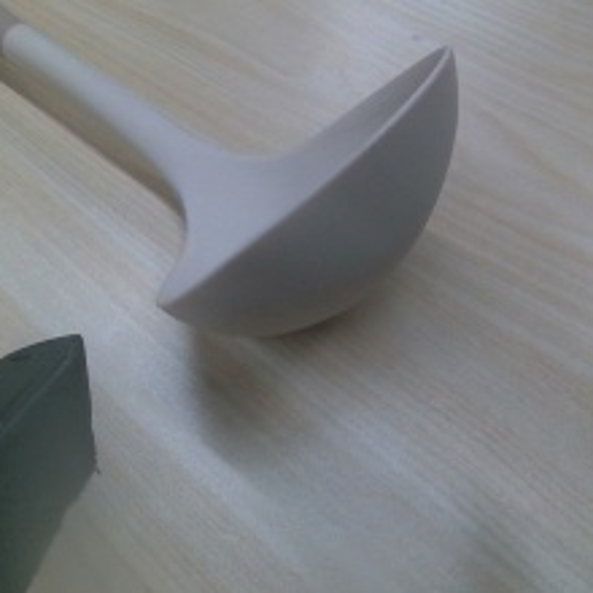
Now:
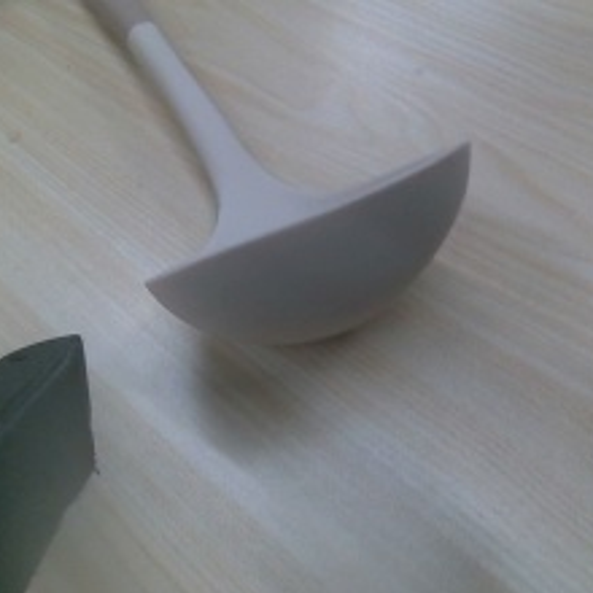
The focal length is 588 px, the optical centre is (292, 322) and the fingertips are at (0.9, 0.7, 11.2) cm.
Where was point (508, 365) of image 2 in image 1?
[508, 344]
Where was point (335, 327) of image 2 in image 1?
[328, 309]
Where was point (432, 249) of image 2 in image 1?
[425, 216]
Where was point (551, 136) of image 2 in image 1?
[556, 106]
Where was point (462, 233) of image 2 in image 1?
[461, 205]
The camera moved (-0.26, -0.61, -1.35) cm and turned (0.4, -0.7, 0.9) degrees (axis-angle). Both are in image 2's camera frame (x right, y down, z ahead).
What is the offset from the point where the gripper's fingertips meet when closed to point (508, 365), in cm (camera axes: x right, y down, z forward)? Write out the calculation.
In image 1: (508, 344)
Lens distortion: small
Without the rotation = (508, 344) rotated by (-0.4, 0.7, -0.9) degrees = (517, 345)
Disparity in y = 345 − 365 = -20 px
Pixels from centre = 345 − 322 = 23 px
Depth = (focal length × move down − pixels from centre × move ahead) / disparity = (588 × (-0.61) − 23 × (-1.35)) / (-20) = (-358.68 − (-31.05)) / (-20) = -327.63 / (-20) = 16.4 cm
Right of the camera = (x − centre x) × depth / focal length = (508 − 292) × 16.4 / 588 = 6.0 cm
Down from the camera = (y − centre y) × depth / focal length = (365 − 322) × 16.4 / 588 = 1.2 cm
Offset = (right, down, depth) − fingertips = (6.0, 1.2, 16.4) − (0.9, 0.7, 11.2) = (5.1, 0.5, 5.2) cm
Between the fingers? no
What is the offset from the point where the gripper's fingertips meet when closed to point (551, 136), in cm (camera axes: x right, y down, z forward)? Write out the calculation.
In image 1: (556, 106)
Lens distortion: small
Without the rotation = (556, 106) rotated by (-0.4, 0.7, -0.9) degrees = (561, 105)
Disparity in y = 105 − 136 = -31 px
Pixels from centre = 105 − 322 = -217 px
Depth = (focal length × move down − pixels from centre × move ahead) / disparity = (588 × (-0.61) − (-217) × (-1.35)) / (-31) = (-358.68 − 292.95) / (-31) = -651.63 / (-31) = 21.0 cm
Right of the camera = (x − centre x) × depth / focal length = (551 − 292) × 21.0 / 588 = 9.2 cm
Down from the camera = (y − centre y) × depth / focal length = (136 − 322) × 21.0 / 588 = -6.6 cm
Offset = (right, down, depth) − fingertips = (9.2, -6.6, 21.0) − (0.9, 0.7, 11.2) = (8.3, -7.3, 9.8) cm
Between the fingers? no
